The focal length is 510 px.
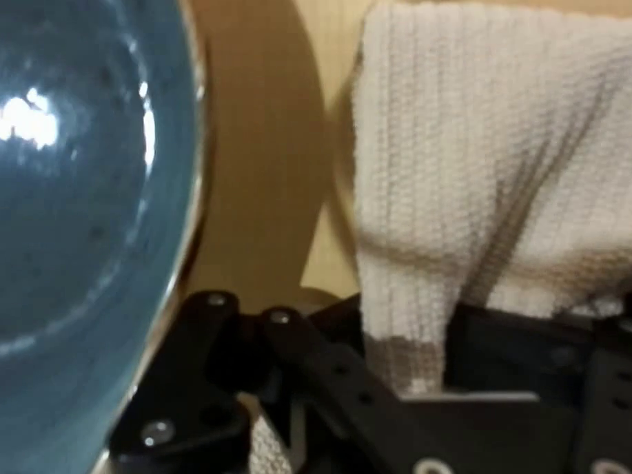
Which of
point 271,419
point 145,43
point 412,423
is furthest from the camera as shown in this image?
point 145,43

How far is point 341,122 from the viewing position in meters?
0.154

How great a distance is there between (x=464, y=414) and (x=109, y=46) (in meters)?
0.141

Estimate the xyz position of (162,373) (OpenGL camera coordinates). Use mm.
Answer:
(-30, -27, -100)

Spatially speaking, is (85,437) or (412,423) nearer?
(412,423)

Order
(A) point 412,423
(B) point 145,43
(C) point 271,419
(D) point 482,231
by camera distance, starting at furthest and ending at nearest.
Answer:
(B) point 145,43 > (D) point 482,231 > (C) point 271,419 > (A) point 412,423

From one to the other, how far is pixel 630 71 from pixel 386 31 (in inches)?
2.31

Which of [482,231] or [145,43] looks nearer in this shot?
[482,231]

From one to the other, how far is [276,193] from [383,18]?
5.9 cm

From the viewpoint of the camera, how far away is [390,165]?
0.124 meters

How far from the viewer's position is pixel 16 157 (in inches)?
6.36

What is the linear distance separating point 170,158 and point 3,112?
59mm

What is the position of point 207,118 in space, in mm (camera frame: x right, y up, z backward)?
(-28, 30, -129)

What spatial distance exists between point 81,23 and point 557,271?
152 mm

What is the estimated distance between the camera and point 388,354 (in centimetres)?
10.0

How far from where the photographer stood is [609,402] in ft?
0.280

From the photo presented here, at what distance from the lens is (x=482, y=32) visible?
0.128 m

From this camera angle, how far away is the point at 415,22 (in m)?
0.129

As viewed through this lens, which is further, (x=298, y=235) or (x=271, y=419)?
(x=298, y=235)

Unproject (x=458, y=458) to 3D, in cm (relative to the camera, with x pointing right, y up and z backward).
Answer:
(2.1, -3.3, -7.5)

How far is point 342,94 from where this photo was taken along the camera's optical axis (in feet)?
0.502

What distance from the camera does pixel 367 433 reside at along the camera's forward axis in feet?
0.267

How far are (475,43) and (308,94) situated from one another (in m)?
0.050
